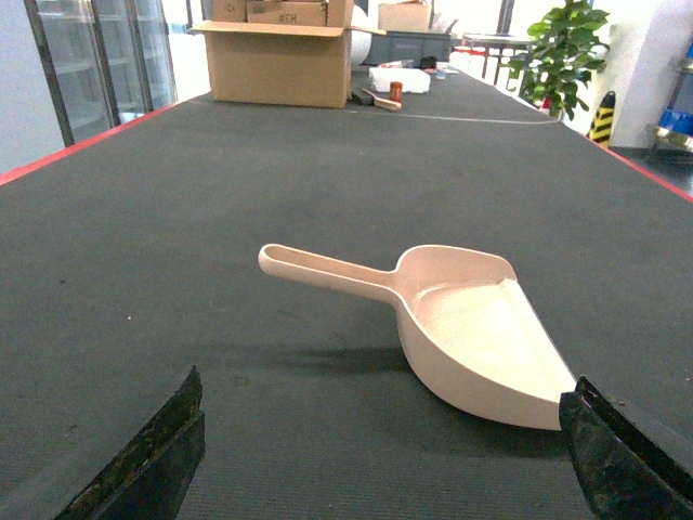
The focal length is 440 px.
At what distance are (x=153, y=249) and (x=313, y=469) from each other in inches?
15.78

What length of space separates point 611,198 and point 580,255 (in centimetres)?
28.4

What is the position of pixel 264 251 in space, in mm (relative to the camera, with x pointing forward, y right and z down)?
(365, -78, -14)

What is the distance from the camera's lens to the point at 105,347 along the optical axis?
40.3 centimetres

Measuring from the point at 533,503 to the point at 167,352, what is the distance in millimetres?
326

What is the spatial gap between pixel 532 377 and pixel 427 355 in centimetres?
10.8

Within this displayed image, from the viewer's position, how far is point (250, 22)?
4.622ft

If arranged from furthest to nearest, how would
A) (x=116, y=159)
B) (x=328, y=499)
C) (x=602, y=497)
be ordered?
(x=116, y=159), (x=328, y=499), (x=602, y=497)

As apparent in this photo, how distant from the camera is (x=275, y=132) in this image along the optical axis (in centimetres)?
122.9

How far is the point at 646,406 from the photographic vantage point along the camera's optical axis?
1.182 ft

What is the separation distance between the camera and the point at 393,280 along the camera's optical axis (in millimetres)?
412

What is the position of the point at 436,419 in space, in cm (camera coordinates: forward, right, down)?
(34.4, 6.3, 12.1)

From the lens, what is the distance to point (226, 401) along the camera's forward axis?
355 mm

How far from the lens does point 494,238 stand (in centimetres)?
64.9

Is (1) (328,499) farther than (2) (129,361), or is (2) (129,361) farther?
(2) (129,361)

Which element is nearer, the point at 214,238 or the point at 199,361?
the point at 199,361

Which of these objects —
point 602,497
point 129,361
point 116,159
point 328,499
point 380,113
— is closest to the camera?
point 602,497

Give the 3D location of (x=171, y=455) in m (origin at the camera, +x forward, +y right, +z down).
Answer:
(0.084, -0.036, 0.037)

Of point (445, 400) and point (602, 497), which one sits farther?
point (445, 400)

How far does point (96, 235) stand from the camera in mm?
603

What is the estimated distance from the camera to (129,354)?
396mm

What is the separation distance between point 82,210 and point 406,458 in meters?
0.637

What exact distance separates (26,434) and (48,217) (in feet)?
1.479
